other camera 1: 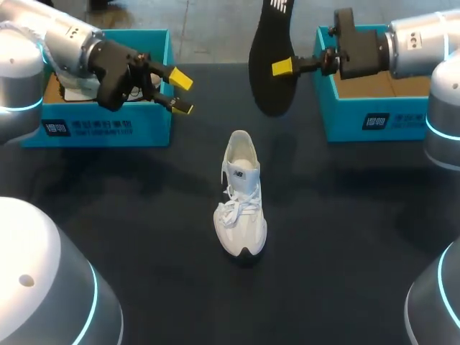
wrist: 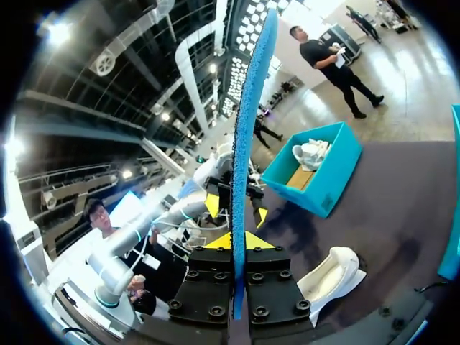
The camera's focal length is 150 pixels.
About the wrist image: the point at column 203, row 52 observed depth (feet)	14.1
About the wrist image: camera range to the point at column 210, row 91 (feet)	22.1
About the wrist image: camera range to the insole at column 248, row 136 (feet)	0.2
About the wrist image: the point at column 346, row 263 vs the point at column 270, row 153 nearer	point at column 346, row 263
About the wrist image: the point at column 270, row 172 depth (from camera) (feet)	2.4
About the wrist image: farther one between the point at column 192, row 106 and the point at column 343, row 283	point at column 192, row 106
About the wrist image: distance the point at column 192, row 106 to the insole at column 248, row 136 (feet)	25.9
